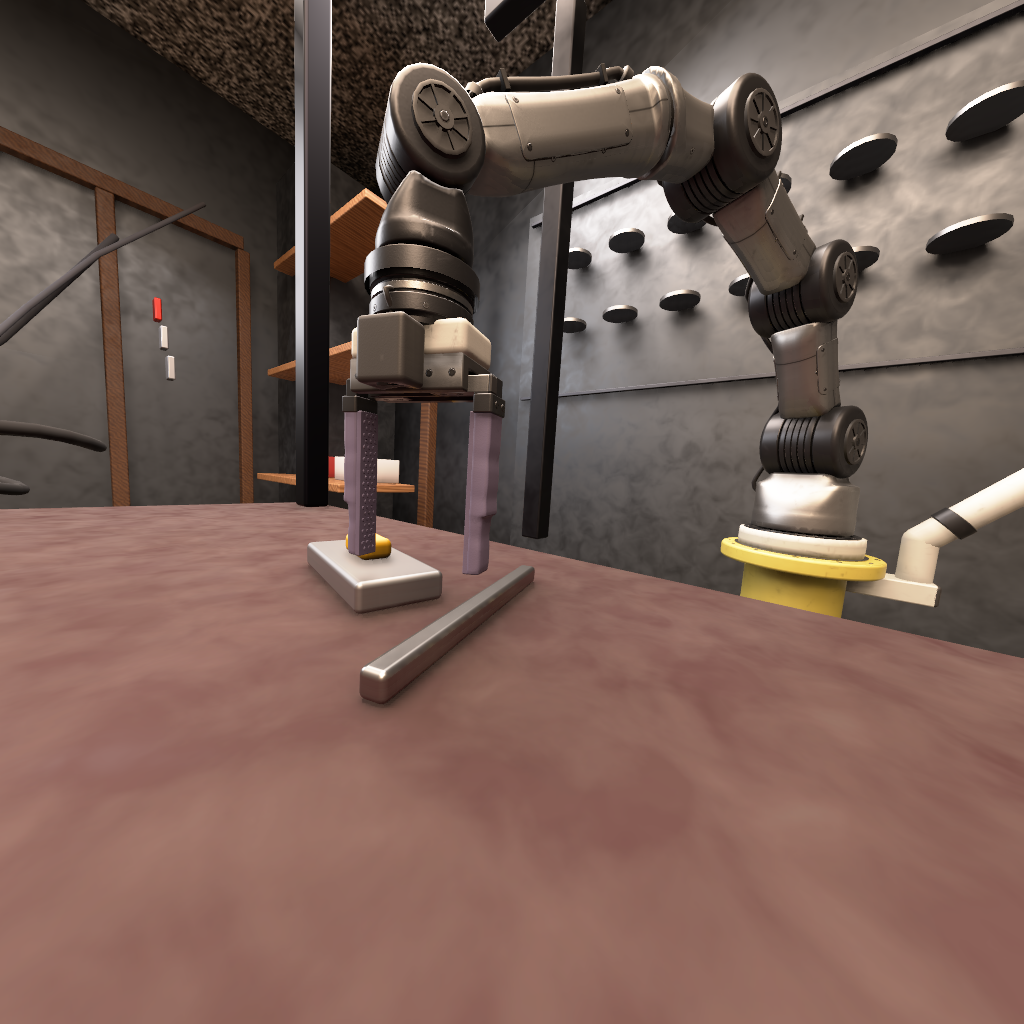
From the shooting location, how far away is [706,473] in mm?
1075

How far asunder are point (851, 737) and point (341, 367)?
68.84 inches

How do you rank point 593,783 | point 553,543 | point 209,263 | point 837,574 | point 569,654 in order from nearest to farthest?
1. point 593,783
2. point 569,654
3. point 837,574
4. point 553,543
5. point 209,263

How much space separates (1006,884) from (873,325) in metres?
1.159

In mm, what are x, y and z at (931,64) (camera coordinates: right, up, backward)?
(898, 958, -772)

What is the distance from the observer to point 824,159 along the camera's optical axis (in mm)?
883

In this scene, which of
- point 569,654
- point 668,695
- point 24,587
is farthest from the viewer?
point 24,587

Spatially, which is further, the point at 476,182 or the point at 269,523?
the point at 269,523

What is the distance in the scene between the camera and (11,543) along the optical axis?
383mm

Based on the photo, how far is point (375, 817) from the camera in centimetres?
11.0

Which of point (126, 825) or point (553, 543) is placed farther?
point (553, 543)

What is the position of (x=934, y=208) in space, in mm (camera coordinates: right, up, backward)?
(912, 655, -779)

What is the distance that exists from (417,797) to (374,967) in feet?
0.134

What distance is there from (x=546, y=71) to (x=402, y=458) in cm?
176.3

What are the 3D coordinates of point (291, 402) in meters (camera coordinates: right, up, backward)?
(-1.132, 0.562, -1.853)

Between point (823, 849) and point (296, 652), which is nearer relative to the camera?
point (823, 849)

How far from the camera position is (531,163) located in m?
0.235

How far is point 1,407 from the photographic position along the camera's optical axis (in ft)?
4.292

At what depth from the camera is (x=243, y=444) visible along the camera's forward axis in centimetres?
184.0

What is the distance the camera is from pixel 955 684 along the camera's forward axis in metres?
0.212

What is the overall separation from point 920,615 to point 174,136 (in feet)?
10.252

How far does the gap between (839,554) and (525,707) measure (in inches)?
18.22

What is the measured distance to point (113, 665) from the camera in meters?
0.179
